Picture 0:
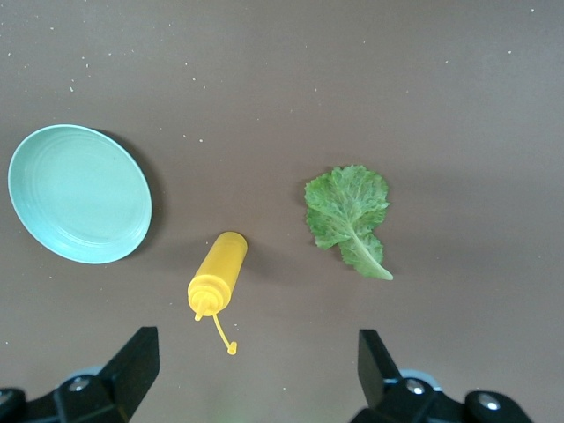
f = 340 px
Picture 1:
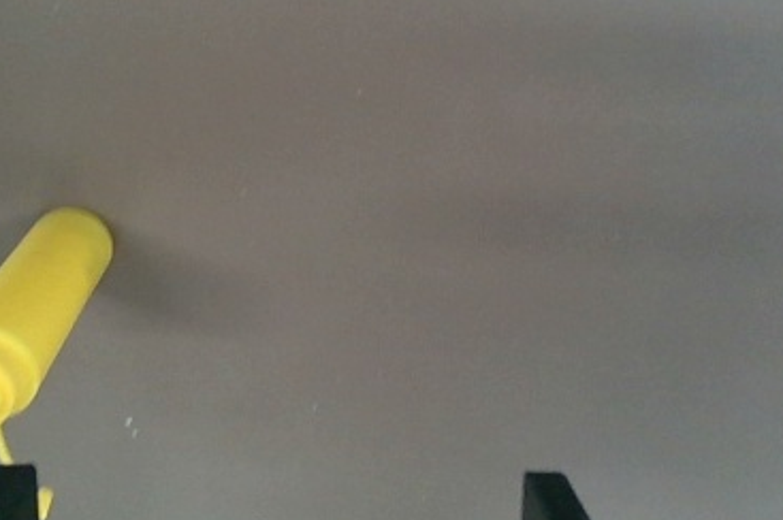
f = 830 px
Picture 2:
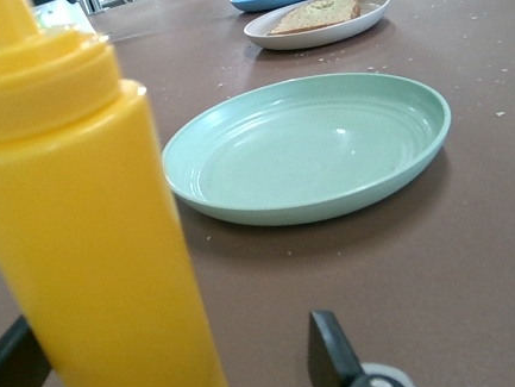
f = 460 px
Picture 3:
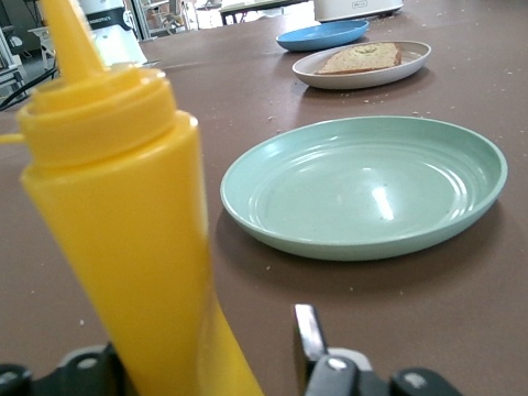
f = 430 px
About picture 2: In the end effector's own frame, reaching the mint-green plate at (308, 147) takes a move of 8 cm to the right, 4 cm up and 18 cm forward.
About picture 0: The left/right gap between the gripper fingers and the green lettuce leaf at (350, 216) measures 10 cm to the right.
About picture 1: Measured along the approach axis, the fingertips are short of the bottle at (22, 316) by 21 cm.
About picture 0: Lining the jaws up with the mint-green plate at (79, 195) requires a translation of 28 cm to the left and 5 cm up.
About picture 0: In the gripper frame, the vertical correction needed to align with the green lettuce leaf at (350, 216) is 2 cm up.
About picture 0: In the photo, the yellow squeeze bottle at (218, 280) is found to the left of the gripper.
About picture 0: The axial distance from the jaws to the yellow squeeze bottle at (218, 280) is 20 cm.
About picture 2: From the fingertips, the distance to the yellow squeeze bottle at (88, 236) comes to 8 cm.
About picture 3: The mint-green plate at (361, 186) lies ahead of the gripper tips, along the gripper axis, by 17 cm.
